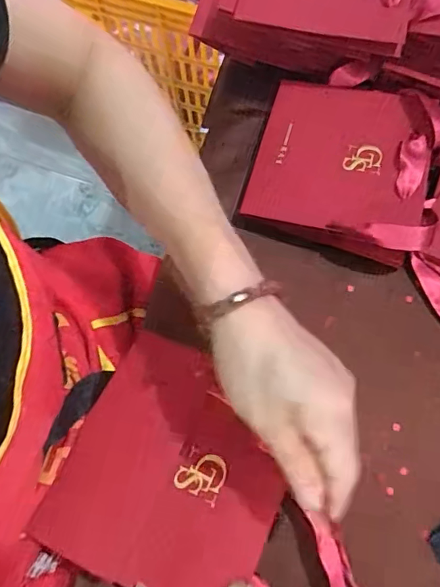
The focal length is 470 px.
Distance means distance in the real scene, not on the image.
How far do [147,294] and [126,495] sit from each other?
17.4cm

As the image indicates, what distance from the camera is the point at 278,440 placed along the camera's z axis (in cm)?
24.3

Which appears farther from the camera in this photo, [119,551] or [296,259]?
[296,259]

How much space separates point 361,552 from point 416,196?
0.250 metres

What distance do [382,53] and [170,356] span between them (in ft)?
0.965

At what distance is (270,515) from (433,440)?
127 millimetres

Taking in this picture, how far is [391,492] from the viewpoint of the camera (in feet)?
1.066

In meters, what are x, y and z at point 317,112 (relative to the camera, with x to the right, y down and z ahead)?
(0.084, -0.157, 0.388)

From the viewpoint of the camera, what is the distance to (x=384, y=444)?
0.335 m

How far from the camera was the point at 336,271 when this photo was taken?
37.2 cm

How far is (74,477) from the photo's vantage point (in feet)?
1.050

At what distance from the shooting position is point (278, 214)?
1.185 feet

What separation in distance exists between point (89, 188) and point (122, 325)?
0.657 meters

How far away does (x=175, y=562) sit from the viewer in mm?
299

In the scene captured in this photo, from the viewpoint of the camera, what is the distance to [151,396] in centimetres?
33.9

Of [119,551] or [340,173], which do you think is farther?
[340,173]

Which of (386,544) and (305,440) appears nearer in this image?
(305,440)

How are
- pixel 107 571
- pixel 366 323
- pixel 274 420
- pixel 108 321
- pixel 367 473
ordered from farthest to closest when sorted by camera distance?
pixel 108 321 → pixel 366 323 → pixel 367 473 → pixel 107 571 → pixel 274 420

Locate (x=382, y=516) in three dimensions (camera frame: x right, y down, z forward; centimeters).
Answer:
(10.9, 14.7, 32.3)

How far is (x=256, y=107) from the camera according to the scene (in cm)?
42.2

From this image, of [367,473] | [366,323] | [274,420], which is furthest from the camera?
[366,323]

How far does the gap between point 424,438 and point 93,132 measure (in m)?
0.302

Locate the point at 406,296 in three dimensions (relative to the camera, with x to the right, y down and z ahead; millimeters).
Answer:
(147, 2, 361)
